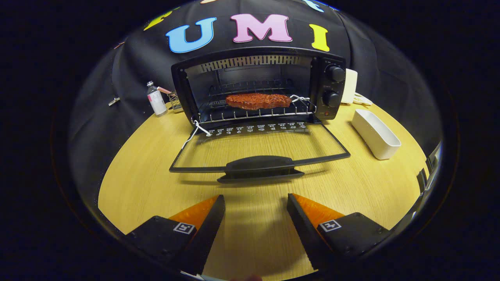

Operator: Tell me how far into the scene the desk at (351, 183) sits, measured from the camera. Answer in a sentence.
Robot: In camera coordinates, the desk at (351, 183) has a depth of 14.6 cm.
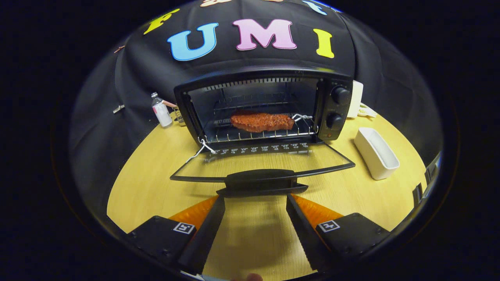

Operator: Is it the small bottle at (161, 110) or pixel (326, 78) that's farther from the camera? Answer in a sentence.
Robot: For the small bottle at (161, 110) versus pixel (326, 78), the deeper object is the small bottle at (161, 110).
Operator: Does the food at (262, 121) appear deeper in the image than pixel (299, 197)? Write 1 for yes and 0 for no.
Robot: 1
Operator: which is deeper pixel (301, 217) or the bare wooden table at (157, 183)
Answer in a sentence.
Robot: Of pixel (301, 217) and the bare wooden table at (157, 183), the more remote from the camera is the bare wooden table at (157, 183).
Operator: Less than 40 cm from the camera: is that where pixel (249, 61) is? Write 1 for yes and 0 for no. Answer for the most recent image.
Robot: 0
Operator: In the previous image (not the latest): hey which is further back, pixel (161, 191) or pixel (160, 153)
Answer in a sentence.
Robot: Between pixel (160, 153) and pixel (161, 191), the one that lies farther from the camera is pixel (160, 153).
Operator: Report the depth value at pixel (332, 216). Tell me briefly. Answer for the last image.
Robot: Along the camera's viewing axis, pixel (332, 216) is 7.9 cm out.
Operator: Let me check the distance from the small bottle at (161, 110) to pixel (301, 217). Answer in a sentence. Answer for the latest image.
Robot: Measured point to point, the small bottle at (161, 110) and pixel (301, 217) are 62.0 cm apart.
